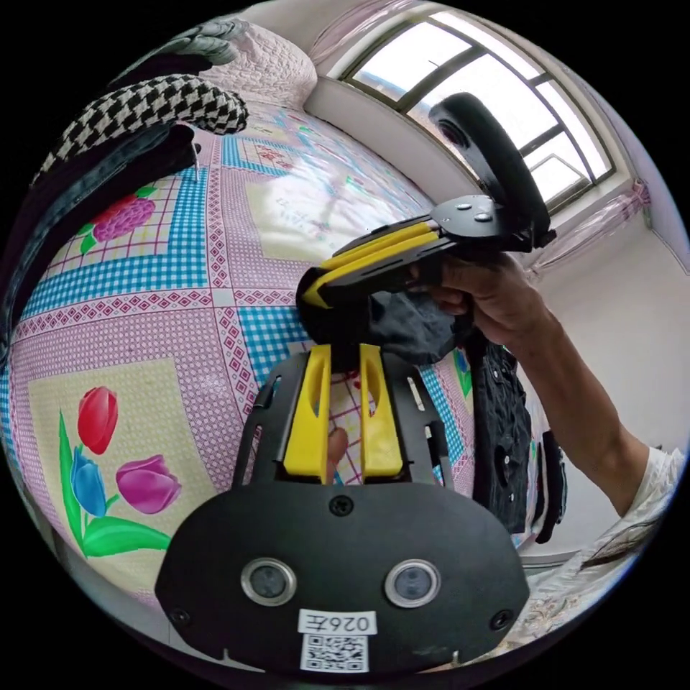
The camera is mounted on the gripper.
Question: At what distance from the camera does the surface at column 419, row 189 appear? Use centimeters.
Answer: 127.5 cm

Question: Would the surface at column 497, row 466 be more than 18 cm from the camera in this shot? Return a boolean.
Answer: True

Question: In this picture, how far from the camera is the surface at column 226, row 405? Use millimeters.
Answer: 142 mm

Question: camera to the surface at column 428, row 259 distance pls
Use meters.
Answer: 0.120 m

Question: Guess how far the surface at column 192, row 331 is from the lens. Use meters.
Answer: 0.143 m

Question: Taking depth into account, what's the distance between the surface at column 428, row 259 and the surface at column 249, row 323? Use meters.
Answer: 0.159 m

